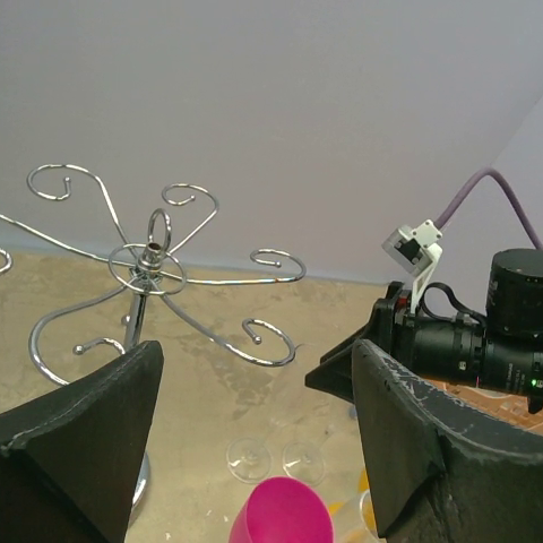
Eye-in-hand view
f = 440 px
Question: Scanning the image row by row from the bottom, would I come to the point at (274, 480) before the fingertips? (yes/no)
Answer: Yes

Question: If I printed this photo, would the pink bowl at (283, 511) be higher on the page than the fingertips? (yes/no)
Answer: No

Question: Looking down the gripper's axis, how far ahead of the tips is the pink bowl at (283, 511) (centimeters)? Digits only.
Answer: 3.5

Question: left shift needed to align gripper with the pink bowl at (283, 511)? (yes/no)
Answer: No

